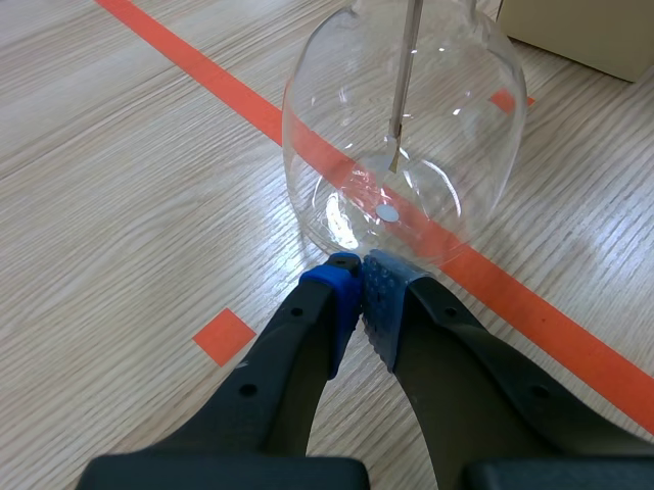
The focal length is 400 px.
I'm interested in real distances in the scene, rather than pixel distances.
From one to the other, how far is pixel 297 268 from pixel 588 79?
0.22m

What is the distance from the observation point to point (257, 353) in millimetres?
77

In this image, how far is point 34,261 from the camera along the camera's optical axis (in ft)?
0.65

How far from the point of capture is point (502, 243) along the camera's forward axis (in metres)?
0.19

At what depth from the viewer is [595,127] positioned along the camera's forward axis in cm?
22.7

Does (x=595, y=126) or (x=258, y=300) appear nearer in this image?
(x=258, y=300)

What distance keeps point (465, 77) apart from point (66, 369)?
193 millimetres

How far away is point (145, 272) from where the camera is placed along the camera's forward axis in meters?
0.19

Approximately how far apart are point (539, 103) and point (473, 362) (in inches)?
8.72

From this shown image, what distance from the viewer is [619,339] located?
0.16 metres

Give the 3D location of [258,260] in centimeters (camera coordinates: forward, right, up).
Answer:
(19.3, -3.4, -0.4)

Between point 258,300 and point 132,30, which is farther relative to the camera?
point 132,30

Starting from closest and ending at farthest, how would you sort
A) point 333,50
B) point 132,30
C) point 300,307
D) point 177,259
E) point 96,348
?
point 300,307, point 333,50, point 96,348, point 177,259, point 132,30

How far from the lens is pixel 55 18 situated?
322 millimetres

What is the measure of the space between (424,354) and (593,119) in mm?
214

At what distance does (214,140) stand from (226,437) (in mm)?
210

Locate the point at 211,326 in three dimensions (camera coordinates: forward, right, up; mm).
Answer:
(176, -52, -32)

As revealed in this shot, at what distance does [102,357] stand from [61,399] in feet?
0.07

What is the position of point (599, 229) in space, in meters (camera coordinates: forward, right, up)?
(0.192, 0.130, 0.012)

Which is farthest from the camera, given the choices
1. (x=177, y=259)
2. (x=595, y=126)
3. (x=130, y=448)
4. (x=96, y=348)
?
(x=595, y=126)

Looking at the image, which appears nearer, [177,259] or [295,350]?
[295,350]

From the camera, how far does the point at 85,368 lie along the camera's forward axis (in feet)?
0.56

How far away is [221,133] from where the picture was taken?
0.790 ft
